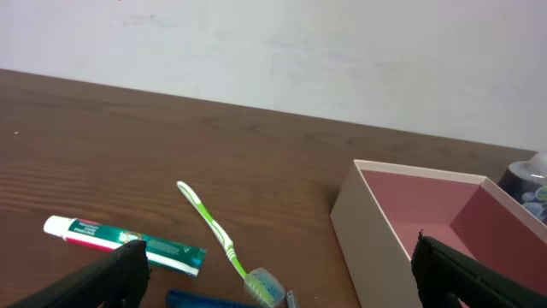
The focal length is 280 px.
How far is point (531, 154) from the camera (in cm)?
74.1
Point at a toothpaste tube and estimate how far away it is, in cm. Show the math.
Position in the image: (175, 256)
Endpoints: (44, 225), (201, 263)
Size in the image = √((201 − 44)² + (263 − 225)²) = 162 px
True size ≈ 14.6 cm
Depth = focal length × true size / size in the image = 280 × 14.6 / 162 = 25.2 cm
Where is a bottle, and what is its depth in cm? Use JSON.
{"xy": [523, 182], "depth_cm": 37.4}
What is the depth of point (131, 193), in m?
0.328
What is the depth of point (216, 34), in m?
0.527
